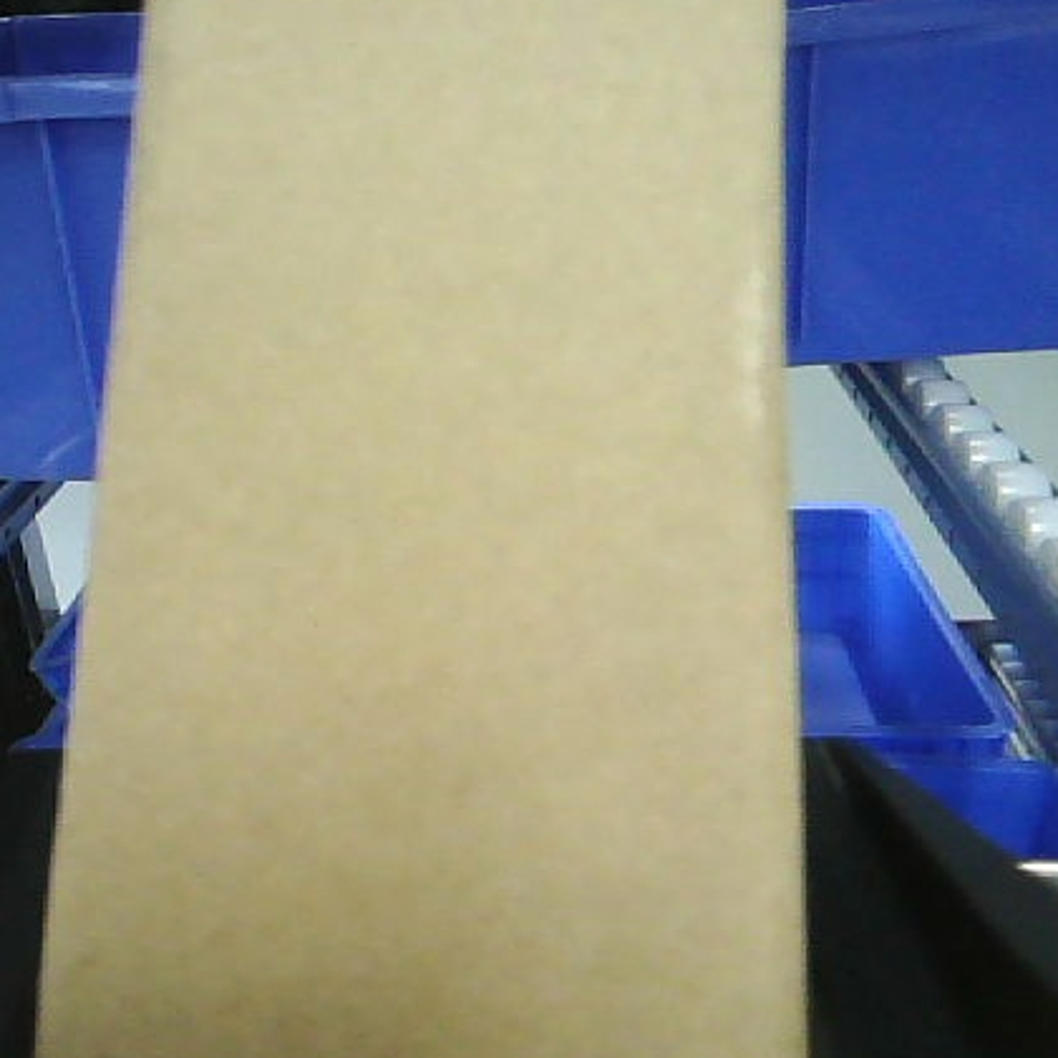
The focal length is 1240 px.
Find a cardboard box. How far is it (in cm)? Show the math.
Pixel: (434, 500)
Edge pixels: (96, 526), (789, 526)
Apparent span = 789 - 96 = 693 px
Actual span: about 4.4 cm
Depth = focal length * actual span / apparent span = 1240 * 4.4 / 693 = 7.9 cm
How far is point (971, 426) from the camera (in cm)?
58.5
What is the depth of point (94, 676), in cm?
7.9
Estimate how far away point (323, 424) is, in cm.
8.0
